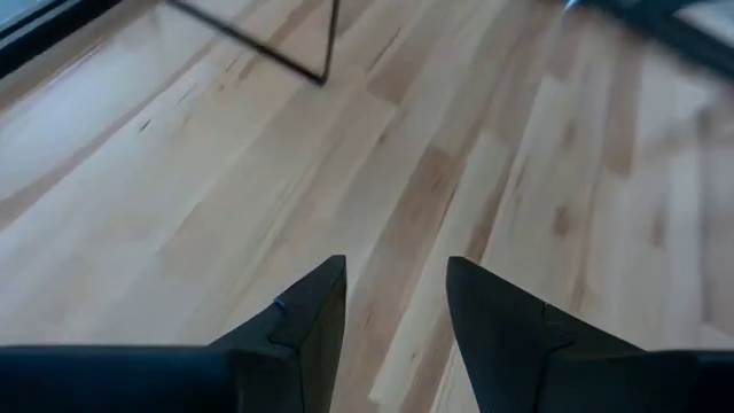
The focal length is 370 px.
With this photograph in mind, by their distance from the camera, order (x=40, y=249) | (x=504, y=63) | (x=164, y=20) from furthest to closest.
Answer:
(x=504, y=63) → (x=164, y=20) → (x=40, y=249)

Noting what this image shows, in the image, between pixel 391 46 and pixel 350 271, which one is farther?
pixel 391 46

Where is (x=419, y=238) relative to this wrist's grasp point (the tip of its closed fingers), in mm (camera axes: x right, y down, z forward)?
(32, 5, 208)

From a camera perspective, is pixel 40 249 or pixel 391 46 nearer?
pixel 40 249

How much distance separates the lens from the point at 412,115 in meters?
0.375

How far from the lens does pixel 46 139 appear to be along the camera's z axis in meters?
0.276

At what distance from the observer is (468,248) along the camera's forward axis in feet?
1.065

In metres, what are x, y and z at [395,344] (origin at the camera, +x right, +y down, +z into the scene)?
(0.019, 0.100, 0.275)

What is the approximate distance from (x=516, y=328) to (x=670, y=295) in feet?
1.293

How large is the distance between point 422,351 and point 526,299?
0.718ft

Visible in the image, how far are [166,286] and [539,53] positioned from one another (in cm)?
49.0

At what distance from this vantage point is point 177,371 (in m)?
0.034

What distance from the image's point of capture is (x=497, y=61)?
1.462 feet

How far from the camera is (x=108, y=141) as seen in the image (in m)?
0.287

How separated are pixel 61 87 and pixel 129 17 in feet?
0.311

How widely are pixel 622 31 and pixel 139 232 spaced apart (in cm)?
67.1

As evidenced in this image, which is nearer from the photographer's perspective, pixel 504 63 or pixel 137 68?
pixel 137 68

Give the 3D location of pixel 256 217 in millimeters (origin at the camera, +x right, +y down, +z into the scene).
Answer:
(-89, 6, 291)

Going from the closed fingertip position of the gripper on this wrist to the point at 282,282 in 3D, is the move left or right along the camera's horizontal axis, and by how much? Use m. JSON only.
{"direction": "left", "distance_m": 0.074}

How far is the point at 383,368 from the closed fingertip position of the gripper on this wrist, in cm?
18.4

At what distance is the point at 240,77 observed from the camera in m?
0.343

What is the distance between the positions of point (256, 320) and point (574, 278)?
0.343m

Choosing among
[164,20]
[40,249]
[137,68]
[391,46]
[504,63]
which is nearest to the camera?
[40,249]

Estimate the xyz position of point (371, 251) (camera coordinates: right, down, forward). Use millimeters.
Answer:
(1, 34, 302)

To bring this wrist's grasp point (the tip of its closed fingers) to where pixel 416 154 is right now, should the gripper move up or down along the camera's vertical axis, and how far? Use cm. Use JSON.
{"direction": "up", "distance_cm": 7.2}

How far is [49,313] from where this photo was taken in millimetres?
233

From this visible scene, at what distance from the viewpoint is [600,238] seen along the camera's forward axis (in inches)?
14.32
